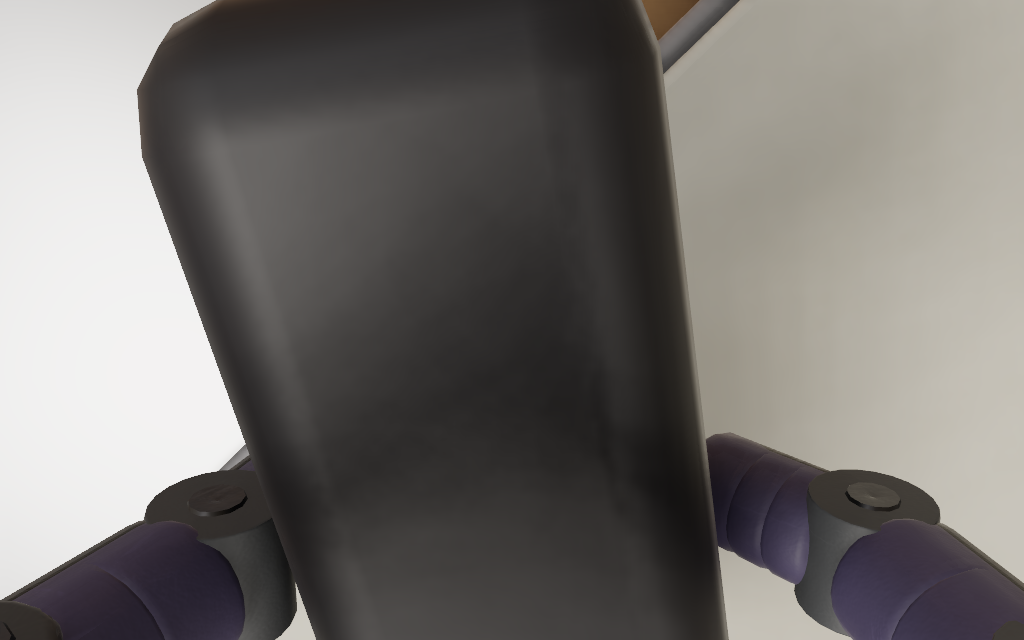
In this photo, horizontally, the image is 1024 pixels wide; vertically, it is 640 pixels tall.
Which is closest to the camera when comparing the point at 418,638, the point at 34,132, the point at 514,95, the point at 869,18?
the point at 514,95

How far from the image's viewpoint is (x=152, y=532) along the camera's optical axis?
0.332 feet

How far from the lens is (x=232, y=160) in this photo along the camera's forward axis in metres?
0.073

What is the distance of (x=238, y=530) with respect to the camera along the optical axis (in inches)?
4.06

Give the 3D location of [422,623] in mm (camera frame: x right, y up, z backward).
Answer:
(-10, -33, -93)

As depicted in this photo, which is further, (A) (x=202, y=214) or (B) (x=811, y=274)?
(B) (x=811, y=274)

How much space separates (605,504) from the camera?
8.7 centimetres

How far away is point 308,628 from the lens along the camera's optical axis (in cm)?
21.8

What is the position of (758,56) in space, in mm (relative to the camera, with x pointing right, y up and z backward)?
(49, 53, -174)

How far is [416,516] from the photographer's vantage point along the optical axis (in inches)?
3.46

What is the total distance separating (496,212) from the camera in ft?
0.246

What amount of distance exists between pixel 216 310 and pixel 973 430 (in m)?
0.178

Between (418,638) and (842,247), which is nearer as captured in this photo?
(418,638)

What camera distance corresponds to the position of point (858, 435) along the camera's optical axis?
7.83 inches

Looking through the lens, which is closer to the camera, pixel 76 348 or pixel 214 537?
pixel 214 537

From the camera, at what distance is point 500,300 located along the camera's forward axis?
0.078m

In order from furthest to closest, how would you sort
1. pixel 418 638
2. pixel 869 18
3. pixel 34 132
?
pixel 34 132 > pixel 869 18 > pixel 418 638

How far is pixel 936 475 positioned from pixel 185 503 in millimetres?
168

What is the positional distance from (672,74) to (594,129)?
11.2 cm

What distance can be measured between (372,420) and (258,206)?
0.075 feet

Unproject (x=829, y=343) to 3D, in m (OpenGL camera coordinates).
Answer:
(0.070, -0.005, -0.192)

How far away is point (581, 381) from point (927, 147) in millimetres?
132

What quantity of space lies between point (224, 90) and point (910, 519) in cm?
9.2
